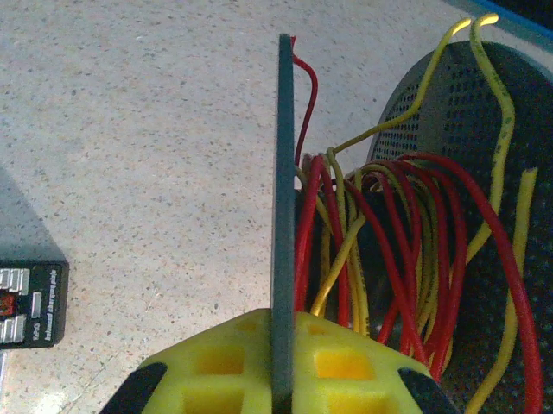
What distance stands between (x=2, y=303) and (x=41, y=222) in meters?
0.07

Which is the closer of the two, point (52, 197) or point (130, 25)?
point (52, 197)

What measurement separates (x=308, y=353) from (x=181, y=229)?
0.26 meters

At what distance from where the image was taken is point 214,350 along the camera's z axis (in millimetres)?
71

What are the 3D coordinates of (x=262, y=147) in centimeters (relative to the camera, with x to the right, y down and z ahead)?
(-1.4, -5.9, 33.8)

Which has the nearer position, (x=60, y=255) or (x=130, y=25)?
(x=60, y=255)

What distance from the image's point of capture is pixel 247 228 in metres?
0.33

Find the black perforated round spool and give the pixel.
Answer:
(454,121)

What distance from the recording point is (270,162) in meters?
0.34

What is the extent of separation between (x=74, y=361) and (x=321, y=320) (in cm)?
29.5

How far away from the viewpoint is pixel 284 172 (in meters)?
0.06

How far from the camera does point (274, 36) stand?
0.35 m

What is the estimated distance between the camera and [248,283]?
0.33m

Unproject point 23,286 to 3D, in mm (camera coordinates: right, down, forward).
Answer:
(-201, 64, 265)

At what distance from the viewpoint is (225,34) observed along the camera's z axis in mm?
336

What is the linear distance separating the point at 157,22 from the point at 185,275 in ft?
0.80

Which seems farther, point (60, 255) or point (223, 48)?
point (223, 48)

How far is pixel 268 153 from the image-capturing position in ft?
1.11
